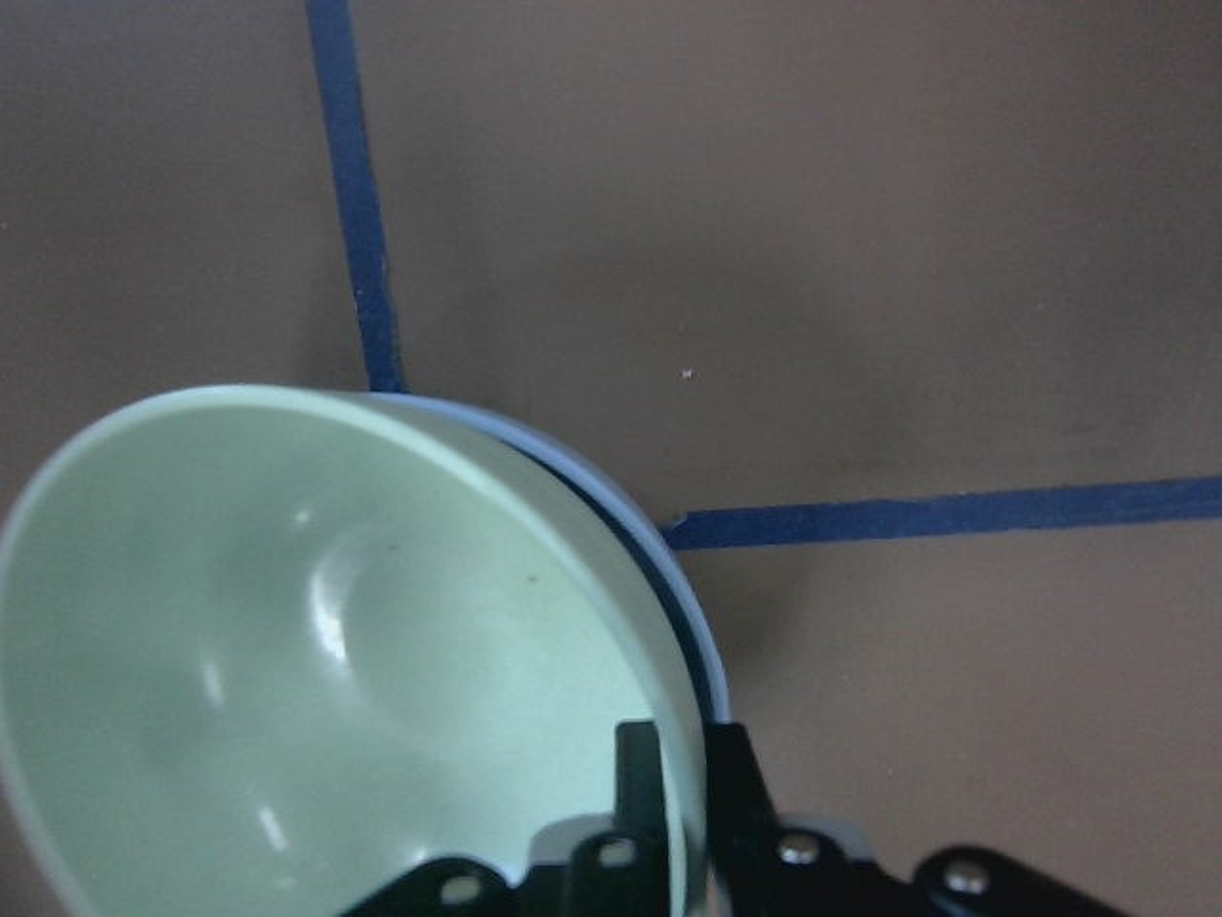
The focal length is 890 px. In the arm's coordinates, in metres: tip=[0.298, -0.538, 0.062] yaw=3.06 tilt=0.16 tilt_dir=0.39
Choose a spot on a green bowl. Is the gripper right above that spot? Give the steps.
Green bowl: at (325, 648)
Spot straight below the gripper: (692, 682)
Gap right in the picture ≈ -0.087 m
Gap up in the picture ≈ 0.006 m
Picture right, in the arm's axes = (cos(yaw), sin(yaw)) = (cos(3.06), sin(3.06)) = (-0.997, 0.082)
Picture up, in the arm's axes = (-sin(yaw), cos(yaw)) = (-0.082, -0.997)
Move = gap right * picture right + gap up * picture up = -0.087 * (-0.997, 0.082) + 0.006 * (-0.082, -0.997) = (0.086, -0.013) m
Target = tip + move = (0.298, -0.538) + (0.086, -0.013) = (0.384, -0.551) m
Length of the move = sqrt(0.086^2 + (-0.013)^2) = 0.087 m
Lined up (within 0.02 m)? 0.087 >= 0.02, so no
